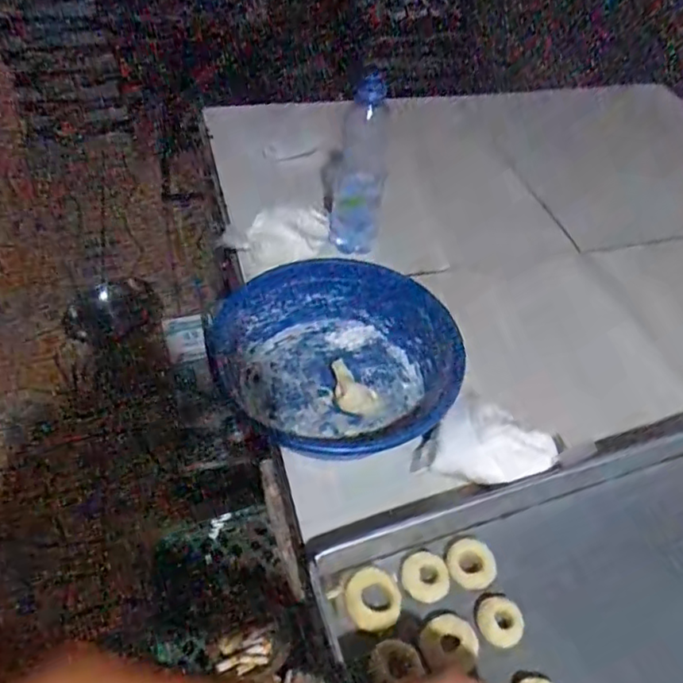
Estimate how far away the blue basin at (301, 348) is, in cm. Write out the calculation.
Opposite edges: (208, 358), (466, 358)
Actual span: about 29.0 cm
Span in pixels = 466 - 208 = 258 px
Focal length: about 600 px
Depth = focal length * actual span / span in pixels = 600 * 29.0 / 258 = 67.4 cm
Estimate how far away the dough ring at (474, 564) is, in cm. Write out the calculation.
Opposite edges: (470, 537), (470, 590)
Actual span: about 4.8 cm
Span in pixels = 590 - 537 = 53 px
Depth = focal length * actual span / span in pixels = 600 * 4.8 / 53 = 54.3 cm
